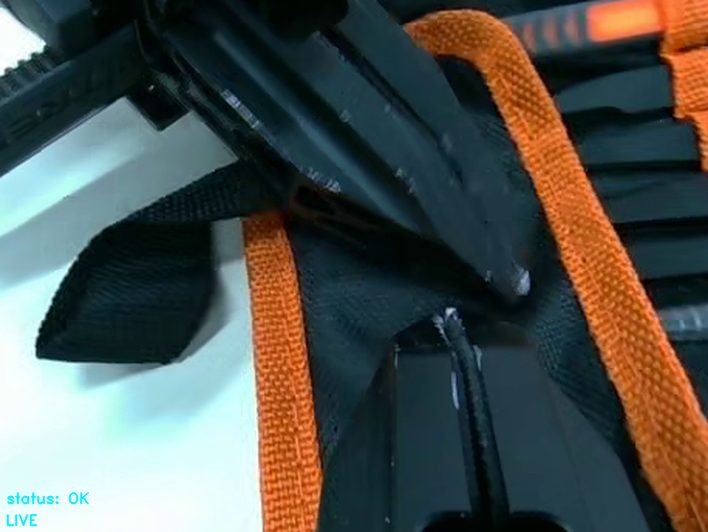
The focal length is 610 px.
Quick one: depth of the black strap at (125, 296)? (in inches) 4.3 inches
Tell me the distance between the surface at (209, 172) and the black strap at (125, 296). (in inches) 1.1 inches
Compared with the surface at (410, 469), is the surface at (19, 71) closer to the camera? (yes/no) no
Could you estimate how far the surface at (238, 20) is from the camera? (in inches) 4.1 inches
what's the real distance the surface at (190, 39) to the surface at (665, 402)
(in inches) 3.8 inches
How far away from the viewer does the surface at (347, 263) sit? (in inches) 4.4 inches
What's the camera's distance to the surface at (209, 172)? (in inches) 4.7 inches
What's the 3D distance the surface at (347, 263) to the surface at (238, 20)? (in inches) 1.8 inches
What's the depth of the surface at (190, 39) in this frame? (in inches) 4.1 inches
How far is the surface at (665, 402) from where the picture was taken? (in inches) 3.5 inches
